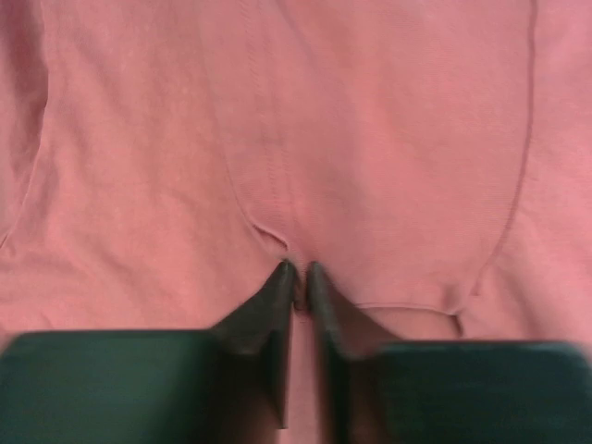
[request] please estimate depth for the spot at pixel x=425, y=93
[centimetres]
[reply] about 16.2 centimetres
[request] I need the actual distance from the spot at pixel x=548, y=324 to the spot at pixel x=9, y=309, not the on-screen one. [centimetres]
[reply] about 25.7 centimetres
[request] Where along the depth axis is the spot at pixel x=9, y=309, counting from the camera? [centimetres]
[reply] about 18.2 centimetres
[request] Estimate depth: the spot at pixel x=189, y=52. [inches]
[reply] about 7.1 inches
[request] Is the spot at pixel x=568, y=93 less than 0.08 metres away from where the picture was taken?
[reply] no
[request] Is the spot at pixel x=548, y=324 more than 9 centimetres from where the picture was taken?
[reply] yes
